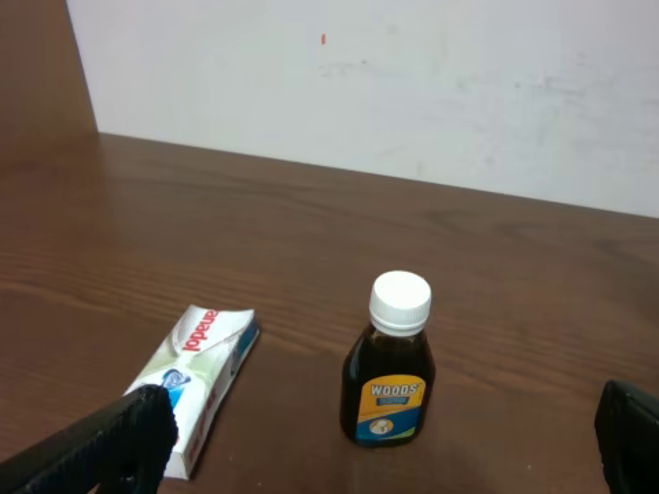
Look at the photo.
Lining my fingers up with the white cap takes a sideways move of 1.3 cm to the right.
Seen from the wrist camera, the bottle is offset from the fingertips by 0.7 cm to the right.
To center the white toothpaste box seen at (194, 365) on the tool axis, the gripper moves 11.0 cm to the left and 11.0 cm down.
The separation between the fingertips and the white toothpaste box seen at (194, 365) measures 20.9 cm.
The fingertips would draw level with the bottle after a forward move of 10.9 cm.
